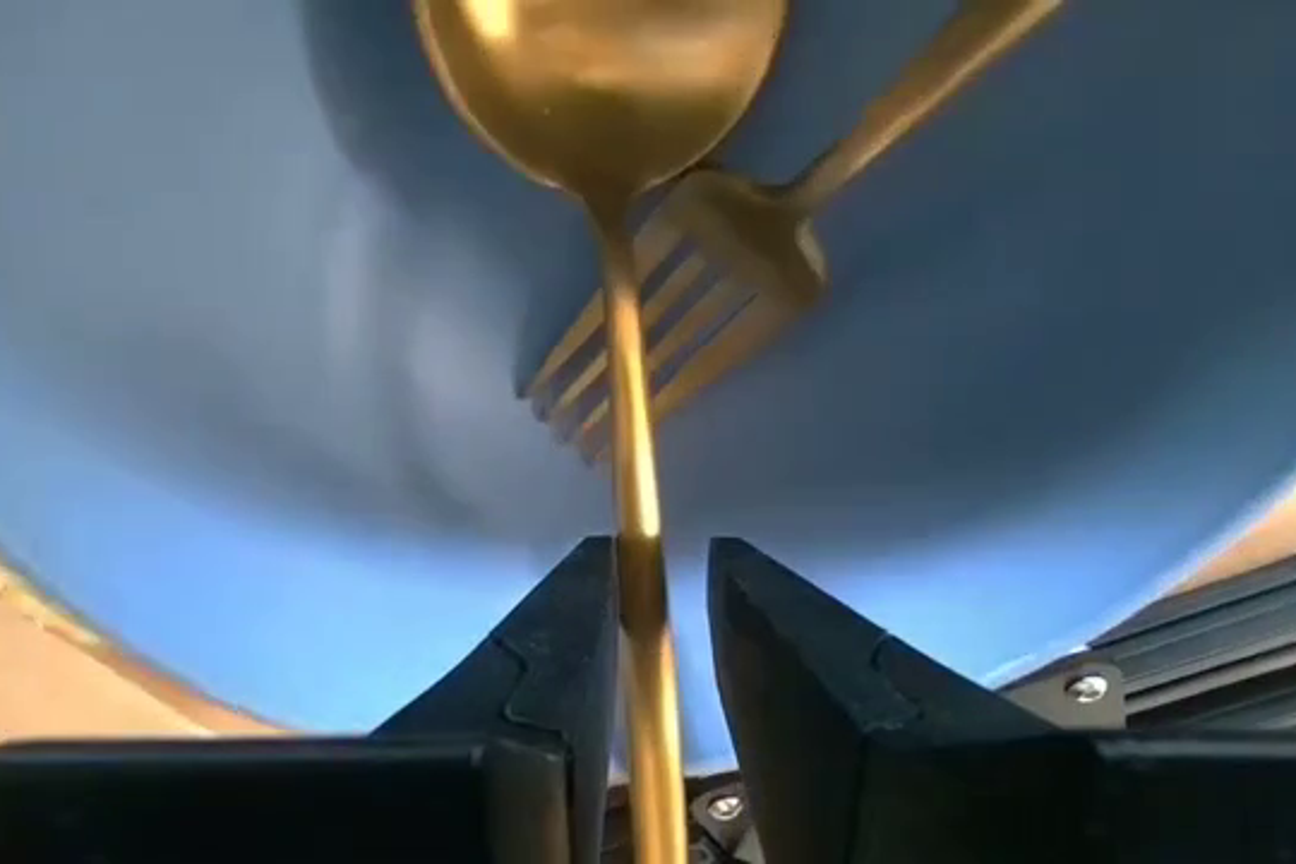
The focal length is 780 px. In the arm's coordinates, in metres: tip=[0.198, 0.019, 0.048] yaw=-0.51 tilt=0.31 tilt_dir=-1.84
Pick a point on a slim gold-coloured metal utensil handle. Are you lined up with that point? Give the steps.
Slim gold-coloured metal utensil handle: at (639, 519)
Going straight down, the gripper lands at: (674, 565)
Gap right in the picture ≈ -0.005 m
Gap up in the picture ≈ 0.009 m
Picture right, in the arm's axes = (cos(yaw), sin(yaw)) = (cos(-0.51), sin(-0.51)) = (0.873, -0.488)
Picture up, in the arm's axes = (-sin(yaw), cos(yaw)) = (0.488, 0.873)
Move = gap right · picture right + gap up · picture up = -0.005 · (0.873, -0.488) + 0.009 · (0.488, 0.873) = (0.000, 0.010) m
New position = tip + move = (0.198, 0.019) + (0.000, 0.010) = (0.198, 0.029) m
Length of the move = √(0.000² + 0.010²) = 0.010 m
Lined up (within 0.02 m)? 0.010 < 0.02, so yes
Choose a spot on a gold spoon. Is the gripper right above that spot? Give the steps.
Gold spoon: at (601, 87)
Going straight down, the gripper lands at: (674, 565)
Gap right in the picture ≈ -0.007 m
Gap up in the picture ≈ 0.054 m
Picture right, in the arm's axes = (cos(yaw), sin(yaw)) = (cos(-0.51), sin(-0.51)) = (0.873, -0.488)
Picture up, in the arm's axes = (-sin(yaw), cos(yaw)) = (0.488, 0.873)
Move = gap right · picture right + gap up · picture up = -0.007 · (0.873, -0.488) + 0.054 · (0.488, 0.873) = (0.020, 0.051) m
New position = tip + move = (0.198, 0.019) + (0.020, 0.051) = (0.218, 0.070) m
Length of the move = √(0.020² + 0.051²) = 0.055 m
Lined up (within 0.02 m)? 0.055 ≥ 0.02, so no
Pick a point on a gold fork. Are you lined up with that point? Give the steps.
Gold fork: at (740, 219)
Going straight down, the gripper lands at: (674, 565)
Gap right in the picture ≈ 0.013 m
Gap up in the picture ≈ 0.036 m
Picture right, in the arm's axes = (cos(yaw), sin(yaw)) = (cos(-0.51), sin(-0.51)) = (0.873, -0.488)
Picture up, in the arm's axes = (-sin(yaw), cos(yaw)) = (0.488, 0.873)
Move = gap right · picture right + gap up · picture up = 0.013 · (0.873, -0.488) + 0.036 · (0.488, 0.873) = (0.029, 0.025) m
New position = tip + move = (0.198, 0.019) + (0.029, 0.025) = (0.227, 0.044) m
Length of the move = √(0.029² + 0.025²) = 0.038 m
Lined up (within 0.02 m)? 0.038 ≥ 0.02, so no
